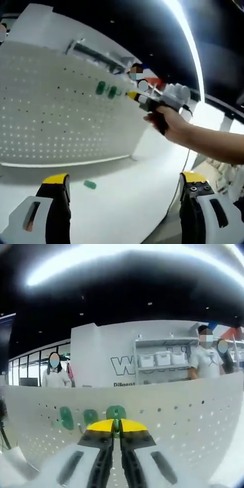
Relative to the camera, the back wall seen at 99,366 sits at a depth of 2.6 meters.
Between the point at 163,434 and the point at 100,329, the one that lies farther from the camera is the point at 100,329.
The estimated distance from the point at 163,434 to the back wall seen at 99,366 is 2.6 meters.
